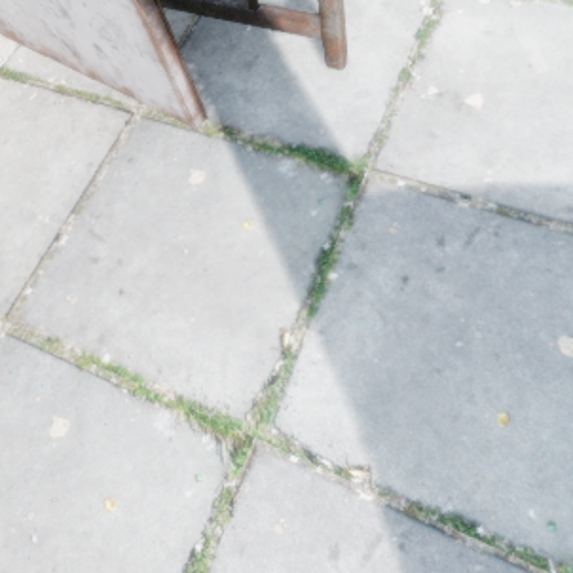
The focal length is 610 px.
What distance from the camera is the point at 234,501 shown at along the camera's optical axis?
1875 mm

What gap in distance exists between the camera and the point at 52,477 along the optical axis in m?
1.97

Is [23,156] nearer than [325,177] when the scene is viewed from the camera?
No

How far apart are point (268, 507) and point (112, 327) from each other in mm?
786

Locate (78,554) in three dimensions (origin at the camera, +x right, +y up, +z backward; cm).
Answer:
(-61, -77, -188)

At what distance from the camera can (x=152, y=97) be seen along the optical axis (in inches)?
88.4

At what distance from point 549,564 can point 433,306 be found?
0.74m

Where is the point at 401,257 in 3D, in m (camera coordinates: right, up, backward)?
(0.38, 0.11, -2.07)

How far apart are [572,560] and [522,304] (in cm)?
69

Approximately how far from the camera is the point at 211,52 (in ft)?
8.31

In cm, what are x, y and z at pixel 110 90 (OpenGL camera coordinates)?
(-77, 87, -253)

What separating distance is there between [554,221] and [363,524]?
113 centimetres

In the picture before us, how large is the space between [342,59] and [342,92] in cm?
13

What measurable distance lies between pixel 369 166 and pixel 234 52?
2.73 feet

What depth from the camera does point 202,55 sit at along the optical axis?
8.31ft

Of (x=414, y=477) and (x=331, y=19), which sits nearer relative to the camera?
(x=414, y=477)

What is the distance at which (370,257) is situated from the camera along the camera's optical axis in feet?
6.85

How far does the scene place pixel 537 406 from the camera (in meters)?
1.85

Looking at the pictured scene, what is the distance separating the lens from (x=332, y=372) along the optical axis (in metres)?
1.97

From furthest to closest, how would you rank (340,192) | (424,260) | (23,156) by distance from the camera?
(23,156), (340,192), (424,260)

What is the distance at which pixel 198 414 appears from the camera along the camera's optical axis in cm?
198

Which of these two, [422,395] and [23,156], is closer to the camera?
[422,395]

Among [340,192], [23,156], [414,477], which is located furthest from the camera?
[23,156]
